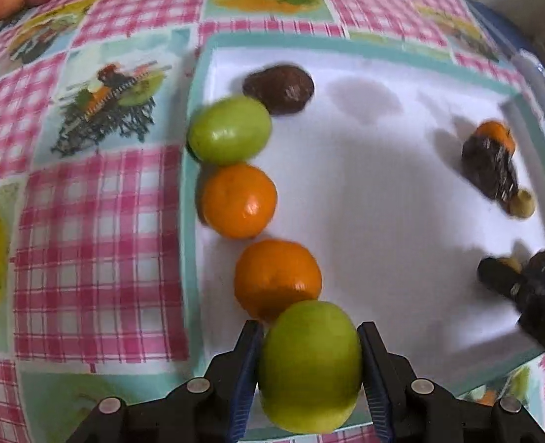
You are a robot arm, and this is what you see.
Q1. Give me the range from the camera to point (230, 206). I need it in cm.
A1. 12.7

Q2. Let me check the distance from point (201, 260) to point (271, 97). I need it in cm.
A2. 9.5

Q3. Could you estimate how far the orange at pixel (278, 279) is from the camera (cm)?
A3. 11.5

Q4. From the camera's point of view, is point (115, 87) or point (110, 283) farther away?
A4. point (115, 87)

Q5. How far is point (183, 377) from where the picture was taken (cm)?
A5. 12.8

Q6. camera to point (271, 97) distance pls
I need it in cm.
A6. 15.8

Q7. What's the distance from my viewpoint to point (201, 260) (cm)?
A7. 14.4

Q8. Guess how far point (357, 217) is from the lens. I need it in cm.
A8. 16.1

